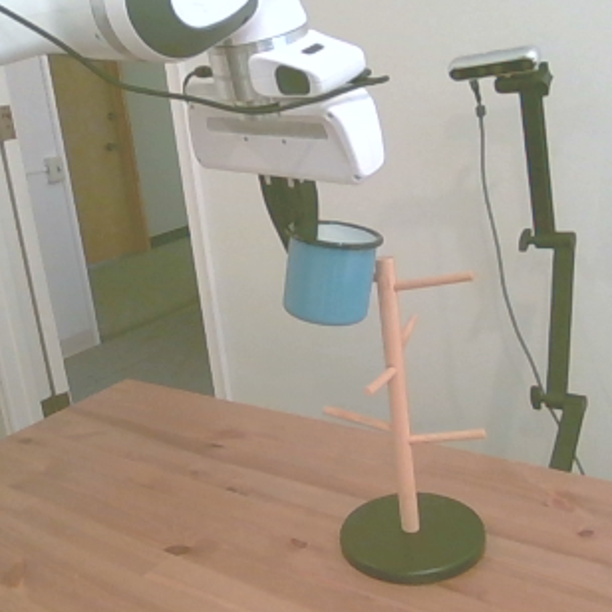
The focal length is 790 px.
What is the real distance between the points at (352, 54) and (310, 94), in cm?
4.9
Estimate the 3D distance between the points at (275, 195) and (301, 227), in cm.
3.8
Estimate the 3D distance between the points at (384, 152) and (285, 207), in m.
0.117
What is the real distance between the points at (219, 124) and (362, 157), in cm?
15.7
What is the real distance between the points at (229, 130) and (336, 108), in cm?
13.4
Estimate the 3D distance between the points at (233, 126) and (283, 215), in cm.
9.4
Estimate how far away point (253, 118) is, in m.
0.689
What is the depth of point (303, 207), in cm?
71.1
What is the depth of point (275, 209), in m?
0.736
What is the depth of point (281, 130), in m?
0.673
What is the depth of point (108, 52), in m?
0.612
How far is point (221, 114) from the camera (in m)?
0.713
